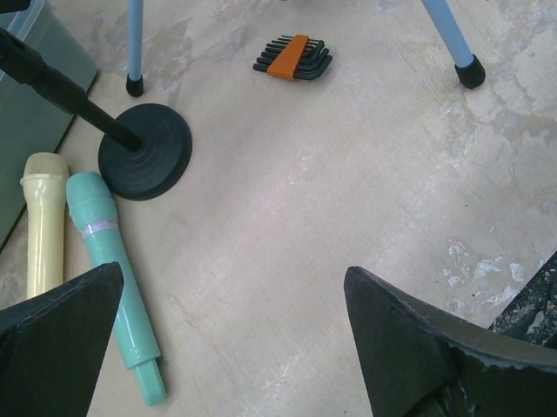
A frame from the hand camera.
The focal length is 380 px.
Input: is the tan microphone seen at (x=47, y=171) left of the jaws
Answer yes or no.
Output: yes
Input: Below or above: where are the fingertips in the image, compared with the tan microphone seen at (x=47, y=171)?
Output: below
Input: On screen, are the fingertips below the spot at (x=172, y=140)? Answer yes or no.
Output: yes
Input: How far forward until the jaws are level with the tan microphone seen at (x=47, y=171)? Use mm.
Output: 214
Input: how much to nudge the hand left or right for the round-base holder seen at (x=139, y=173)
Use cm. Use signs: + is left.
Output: +10.9
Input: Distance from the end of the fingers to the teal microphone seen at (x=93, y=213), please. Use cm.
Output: 26.8
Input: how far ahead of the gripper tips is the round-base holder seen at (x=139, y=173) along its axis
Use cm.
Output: 20.9
